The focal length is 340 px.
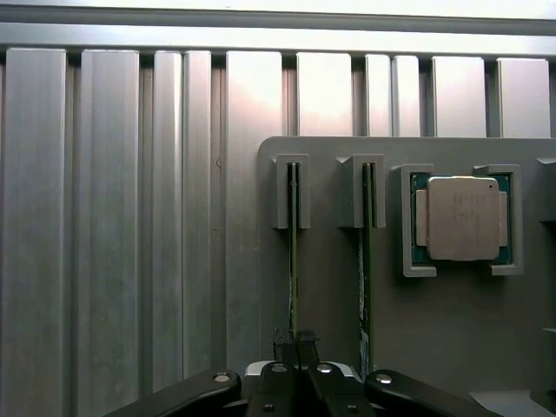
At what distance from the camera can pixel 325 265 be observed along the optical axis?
0.600 ft

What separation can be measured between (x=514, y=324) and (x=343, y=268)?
0.102 m

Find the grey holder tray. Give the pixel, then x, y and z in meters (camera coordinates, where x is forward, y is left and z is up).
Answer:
(339,314), at (0.182, -0.033, -0.054)

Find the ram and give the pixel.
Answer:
[294, 261]

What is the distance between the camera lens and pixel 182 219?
18.7 centimetres

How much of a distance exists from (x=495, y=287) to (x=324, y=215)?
0.104 meters

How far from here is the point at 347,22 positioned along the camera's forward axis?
0.197 metres

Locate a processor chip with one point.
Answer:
(462, 220)

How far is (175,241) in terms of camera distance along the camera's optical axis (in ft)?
0.610

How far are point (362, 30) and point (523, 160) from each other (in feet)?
0.387

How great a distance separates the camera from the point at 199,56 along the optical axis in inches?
7.51

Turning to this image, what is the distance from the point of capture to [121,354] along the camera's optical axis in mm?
182

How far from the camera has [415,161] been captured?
18.8 cm

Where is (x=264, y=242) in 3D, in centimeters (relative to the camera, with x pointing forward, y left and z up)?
(18.4, 0.7, -1.6)

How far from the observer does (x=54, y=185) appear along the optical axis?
183 millimetres

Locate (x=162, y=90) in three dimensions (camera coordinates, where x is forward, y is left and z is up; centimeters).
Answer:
(18.9, 6.4, 6.8)

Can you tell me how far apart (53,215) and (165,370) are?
0.103m
